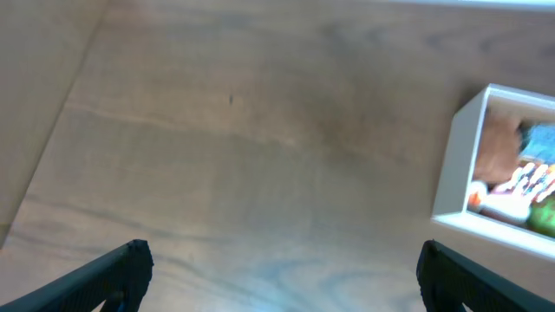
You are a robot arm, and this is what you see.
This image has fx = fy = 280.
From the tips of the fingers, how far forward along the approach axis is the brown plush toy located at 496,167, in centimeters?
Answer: 27.2 centimeters or so.
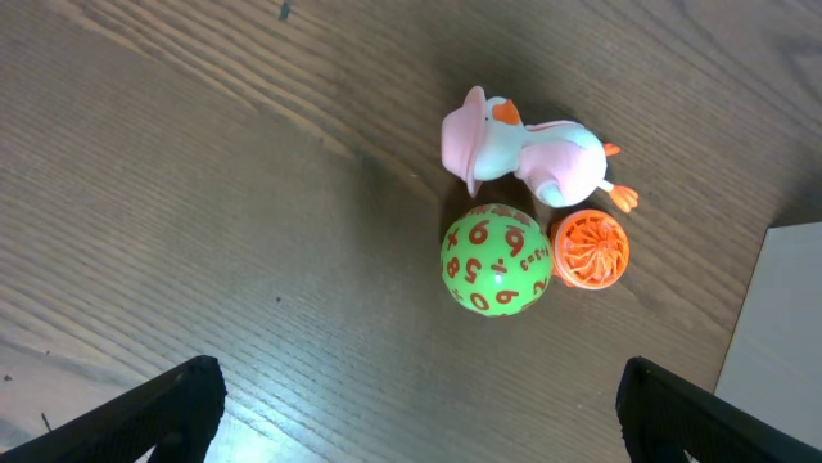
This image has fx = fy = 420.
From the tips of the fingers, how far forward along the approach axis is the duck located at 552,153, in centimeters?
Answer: 17.5 centimeters or so.
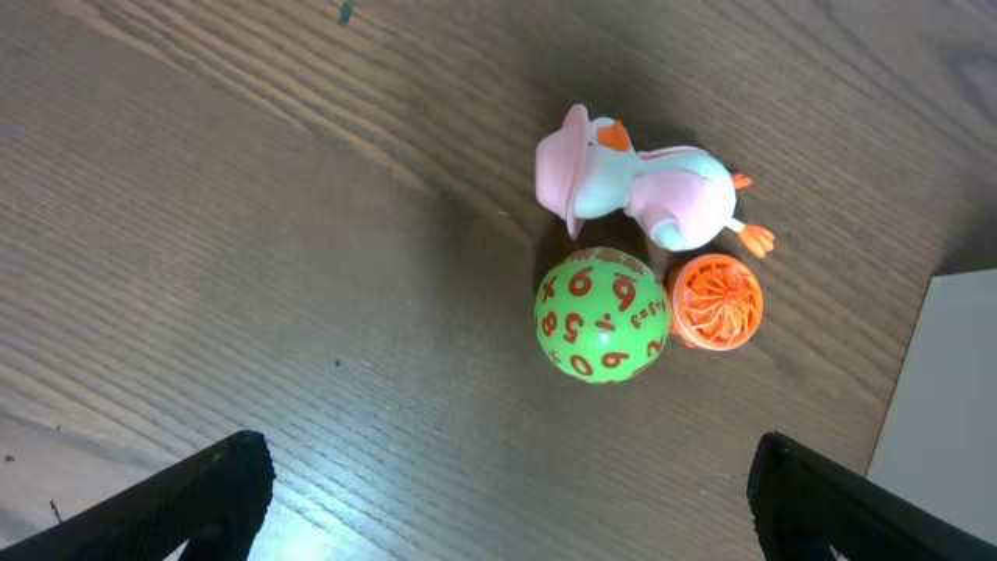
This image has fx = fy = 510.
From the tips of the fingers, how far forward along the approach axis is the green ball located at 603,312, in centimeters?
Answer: 12.1 centimeters or so.
